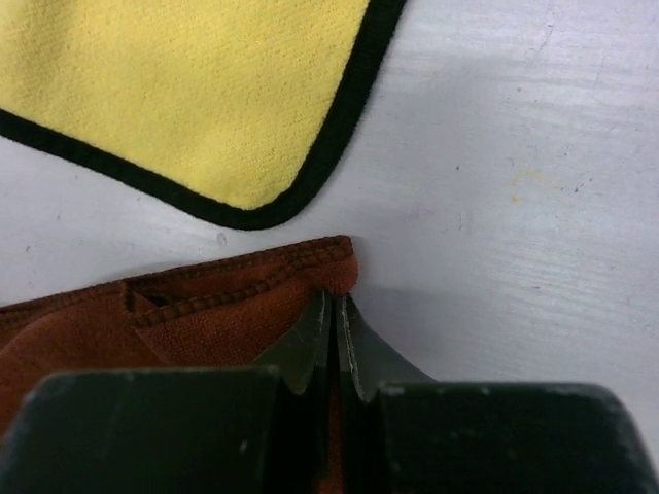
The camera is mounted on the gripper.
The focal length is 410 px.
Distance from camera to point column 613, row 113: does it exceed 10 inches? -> Nope
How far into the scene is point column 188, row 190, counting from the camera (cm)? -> ~15.0 centimetres
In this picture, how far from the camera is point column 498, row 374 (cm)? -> ~14.7 centimetres
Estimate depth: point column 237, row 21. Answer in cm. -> ~12.7 centimetres
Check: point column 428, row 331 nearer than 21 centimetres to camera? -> Yep
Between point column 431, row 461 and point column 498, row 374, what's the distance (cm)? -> ~13.1 centimetres
